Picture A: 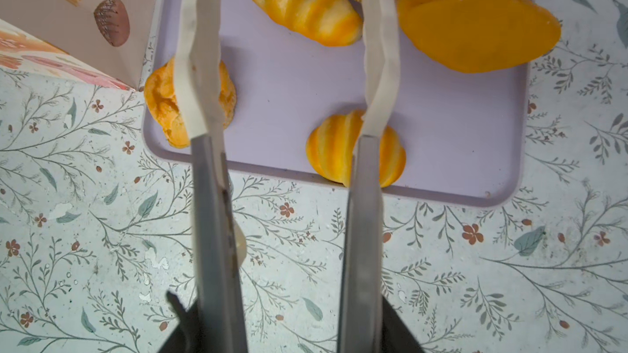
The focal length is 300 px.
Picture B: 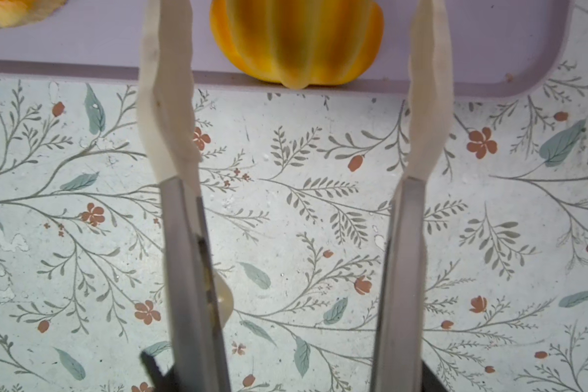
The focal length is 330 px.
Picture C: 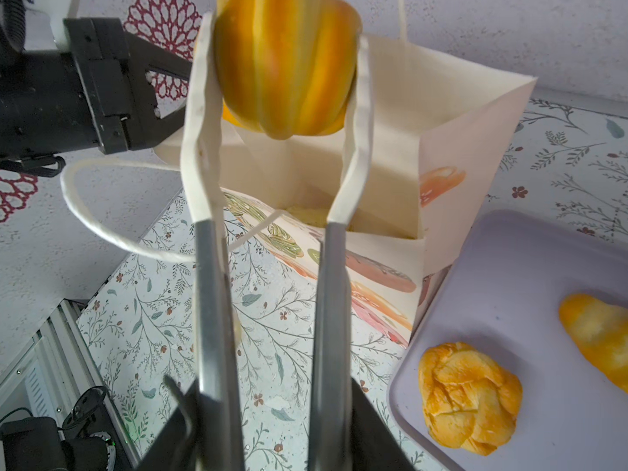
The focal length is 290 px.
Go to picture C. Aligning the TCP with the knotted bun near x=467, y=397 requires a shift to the right.
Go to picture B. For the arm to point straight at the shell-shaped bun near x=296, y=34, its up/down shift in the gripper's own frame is 76 mm up.
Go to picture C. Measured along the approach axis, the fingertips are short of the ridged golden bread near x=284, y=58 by 54 mm.
